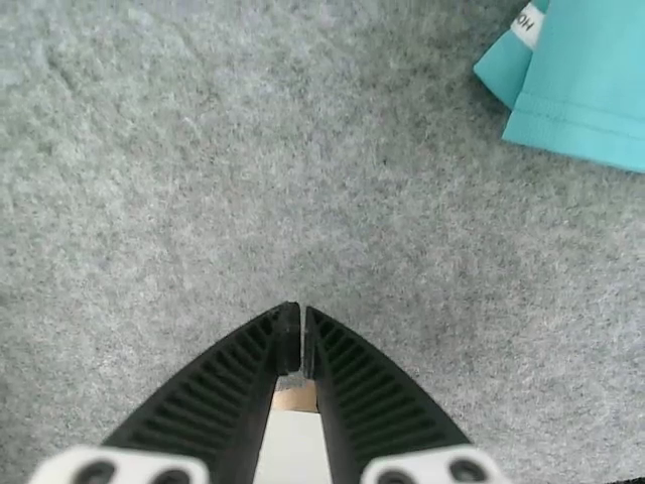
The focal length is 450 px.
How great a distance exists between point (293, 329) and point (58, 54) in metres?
0.15

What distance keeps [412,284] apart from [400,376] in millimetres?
114

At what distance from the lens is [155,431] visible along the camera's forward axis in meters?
0.08

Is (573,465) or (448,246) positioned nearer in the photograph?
(448,246)

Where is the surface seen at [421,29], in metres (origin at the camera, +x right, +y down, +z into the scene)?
(0.035, -0.083, 0.177)

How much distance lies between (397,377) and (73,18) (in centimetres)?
18.1

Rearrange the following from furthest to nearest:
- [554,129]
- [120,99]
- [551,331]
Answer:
1. [551,331]
2. [120,99]
3. [554,129]

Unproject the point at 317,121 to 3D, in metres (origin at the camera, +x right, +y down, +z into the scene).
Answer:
(-0.006, -0.050, 0.189)

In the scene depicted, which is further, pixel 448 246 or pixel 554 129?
pixel 448 246

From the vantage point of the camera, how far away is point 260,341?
0.12 meters

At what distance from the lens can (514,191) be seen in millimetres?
198

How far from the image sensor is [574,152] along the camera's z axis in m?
0.16

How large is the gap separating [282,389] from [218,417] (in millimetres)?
151

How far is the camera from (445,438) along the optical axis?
0.08 metres

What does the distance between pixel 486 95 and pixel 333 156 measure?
6.7cm

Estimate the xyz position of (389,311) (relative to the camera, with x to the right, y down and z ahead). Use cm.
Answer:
(2.7, 3.3, 21.8)

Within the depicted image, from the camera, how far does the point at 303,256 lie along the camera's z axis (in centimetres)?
20.8

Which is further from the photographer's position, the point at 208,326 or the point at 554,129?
the point at 208,326

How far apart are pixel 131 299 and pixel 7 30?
4.81 inches

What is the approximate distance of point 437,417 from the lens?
0.09 meters

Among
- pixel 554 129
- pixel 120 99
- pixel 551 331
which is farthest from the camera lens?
pixel 551 331

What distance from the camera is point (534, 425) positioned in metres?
0.24

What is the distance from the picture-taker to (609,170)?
19.5 centimetres
